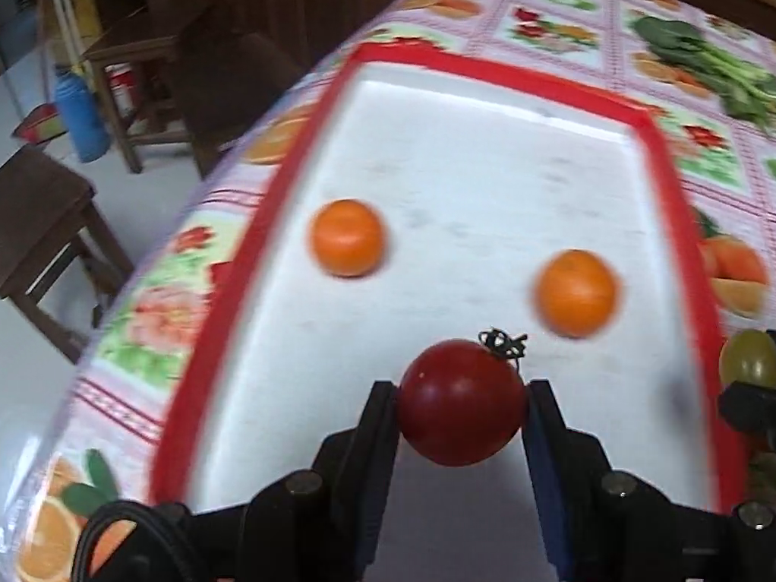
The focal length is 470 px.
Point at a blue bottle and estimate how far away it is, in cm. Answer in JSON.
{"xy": [77, 109], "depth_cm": 112.9}
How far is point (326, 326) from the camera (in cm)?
18.6
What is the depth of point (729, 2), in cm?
97.8
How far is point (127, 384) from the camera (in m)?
0.154
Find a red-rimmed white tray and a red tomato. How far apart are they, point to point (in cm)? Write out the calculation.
Red-rimmed white tray: pixel (487, 167), depth ≈ 25.9 cm
Red tomato: pixel (462, 403), depth ≈ 10.3 cm
Gap across the image ≈ 9.1 cm
Depth gap = 25.9 − 10.3 = 15.6 cm
Straight-line distance = √(gap across the image² + depth gap²) = √(9.1² + 15.6²) = 18.1 cm
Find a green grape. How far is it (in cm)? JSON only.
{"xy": [749, 355], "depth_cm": 13.2}
